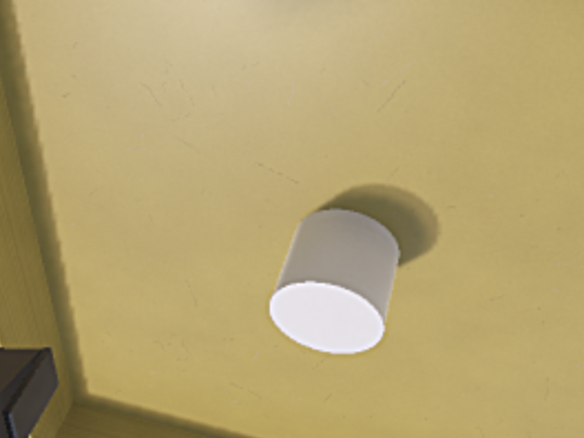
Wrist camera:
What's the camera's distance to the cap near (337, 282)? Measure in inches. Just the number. 6.8
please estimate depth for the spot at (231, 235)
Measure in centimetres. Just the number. 20.7
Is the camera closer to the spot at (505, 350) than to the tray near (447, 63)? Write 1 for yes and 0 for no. 0
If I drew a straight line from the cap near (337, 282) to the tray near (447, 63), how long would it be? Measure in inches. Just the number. 2.3
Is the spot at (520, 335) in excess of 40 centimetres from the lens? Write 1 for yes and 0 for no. 0
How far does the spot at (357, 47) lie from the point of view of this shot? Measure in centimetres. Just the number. 15.0
